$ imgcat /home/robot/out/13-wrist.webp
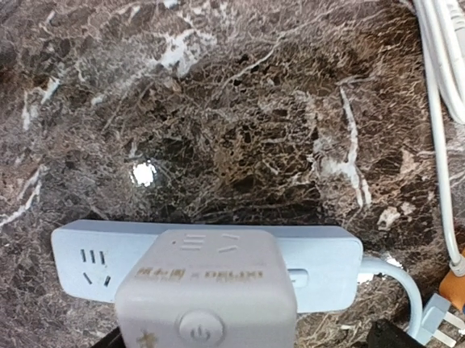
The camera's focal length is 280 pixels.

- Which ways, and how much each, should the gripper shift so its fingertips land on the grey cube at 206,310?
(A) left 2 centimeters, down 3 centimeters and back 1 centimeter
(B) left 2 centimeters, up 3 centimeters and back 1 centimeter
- B
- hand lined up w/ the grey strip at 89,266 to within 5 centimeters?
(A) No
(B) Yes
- A
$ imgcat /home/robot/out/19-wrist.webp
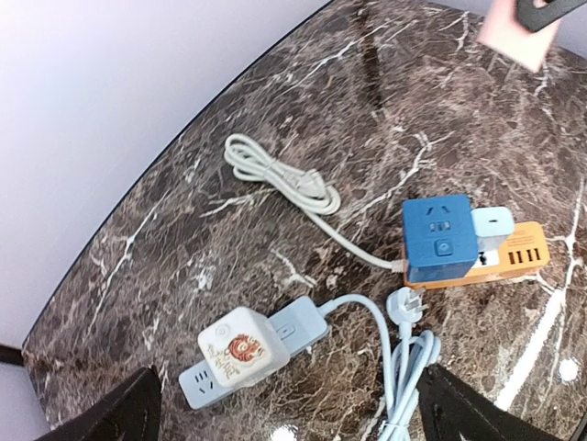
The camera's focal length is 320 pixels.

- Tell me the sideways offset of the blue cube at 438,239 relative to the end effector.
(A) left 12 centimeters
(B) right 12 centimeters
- B
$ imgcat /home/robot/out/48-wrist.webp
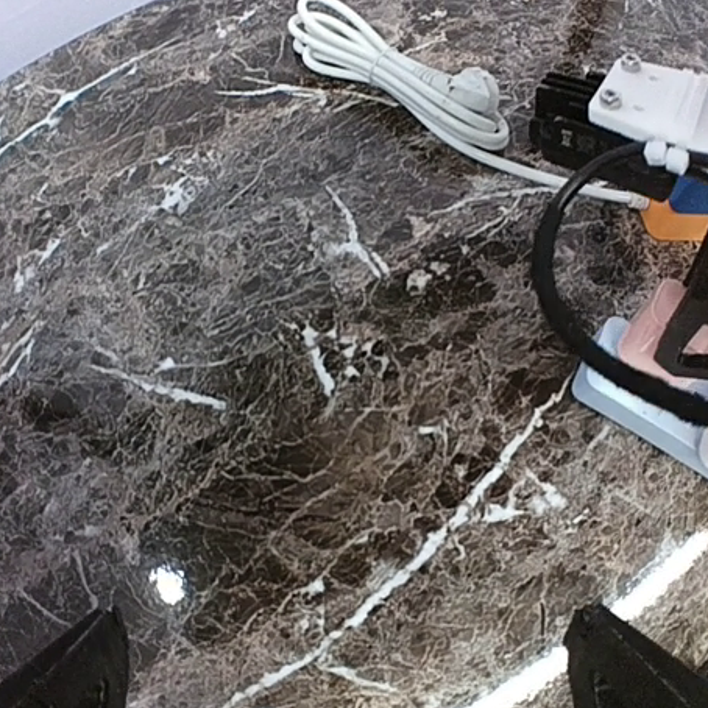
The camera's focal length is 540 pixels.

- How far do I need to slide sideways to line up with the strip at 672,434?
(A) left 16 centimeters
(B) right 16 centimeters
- B
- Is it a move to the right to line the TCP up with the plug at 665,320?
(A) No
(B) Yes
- B
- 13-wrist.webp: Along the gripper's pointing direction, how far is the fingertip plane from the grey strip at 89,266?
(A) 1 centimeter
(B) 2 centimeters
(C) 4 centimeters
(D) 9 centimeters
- C
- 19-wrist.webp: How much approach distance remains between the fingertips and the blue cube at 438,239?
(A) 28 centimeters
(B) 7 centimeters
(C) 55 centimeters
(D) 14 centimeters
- D
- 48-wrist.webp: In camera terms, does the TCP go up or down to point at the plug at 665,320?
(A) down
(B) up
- B
